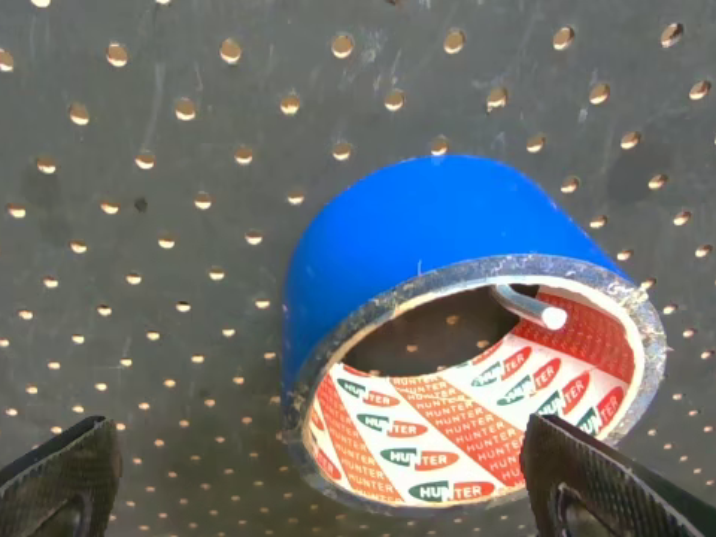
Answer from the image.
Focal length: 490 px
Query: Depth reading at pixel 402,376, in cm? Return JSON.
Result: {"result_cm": 19.7}
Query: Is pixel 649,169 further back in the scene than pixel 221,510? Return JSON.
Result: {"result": false}
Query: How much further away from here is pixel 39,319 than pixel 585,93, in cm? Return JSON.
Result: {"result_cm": 2.1}
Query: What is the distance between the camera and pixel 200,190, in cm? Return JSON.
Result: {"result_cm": 13.8}
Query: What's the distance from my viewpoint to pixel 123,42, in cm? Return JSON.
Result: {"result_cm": 11.4}
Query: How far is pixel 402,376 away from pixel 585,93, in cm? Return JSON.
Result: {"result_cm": 11.7}
